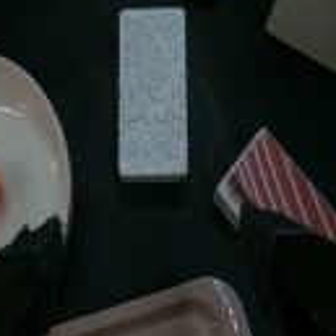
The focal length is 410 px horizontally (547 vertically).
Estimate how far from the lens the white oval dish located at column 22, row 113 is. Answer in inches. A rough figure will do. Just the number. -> 8
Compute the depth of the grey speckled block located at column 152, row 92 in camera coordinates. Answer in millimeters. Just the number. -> 198
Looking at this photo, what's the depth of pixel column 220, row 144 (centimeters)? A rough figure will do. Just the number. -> 21
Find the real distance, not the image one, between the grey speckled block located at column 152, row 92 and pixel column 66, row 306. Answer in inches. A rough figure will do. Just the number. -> 3
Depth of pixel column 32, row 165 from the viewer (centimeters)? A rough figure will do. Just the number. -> 20
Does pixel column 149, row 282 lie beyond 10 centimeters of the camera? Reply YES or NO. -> YES
